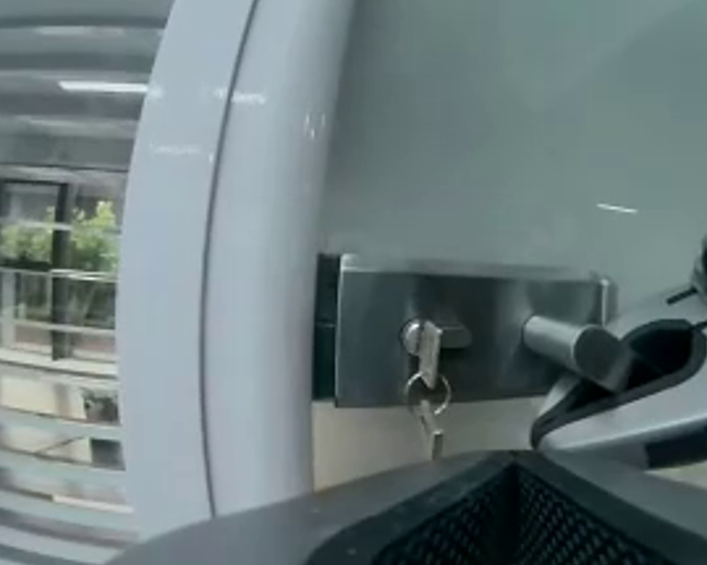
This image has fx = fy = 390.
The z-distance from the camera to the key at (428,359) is 18.3 centimeters.
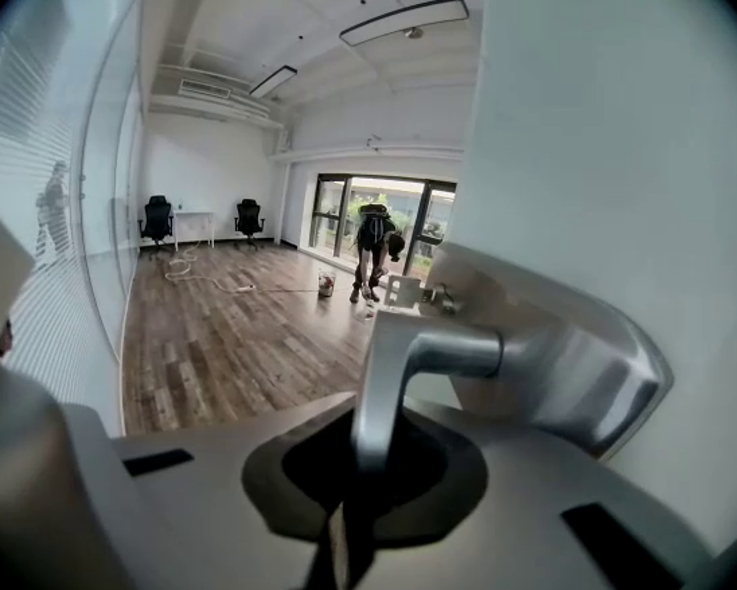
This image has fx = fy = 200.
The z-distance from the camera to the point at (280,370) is 134.8 centimeters.
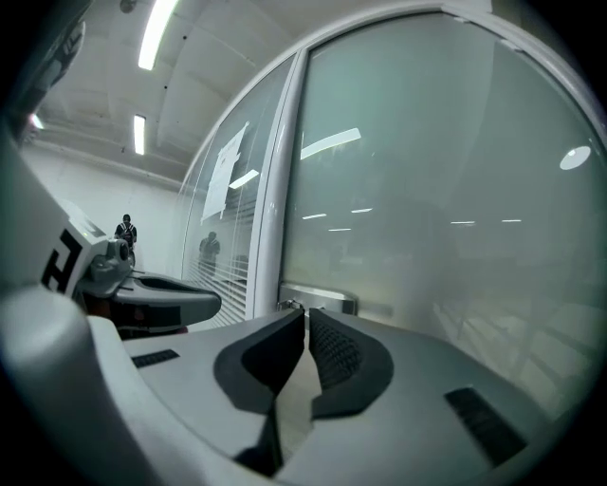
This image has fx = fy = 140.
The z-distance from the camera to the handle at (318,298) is 24.7 centimeters.
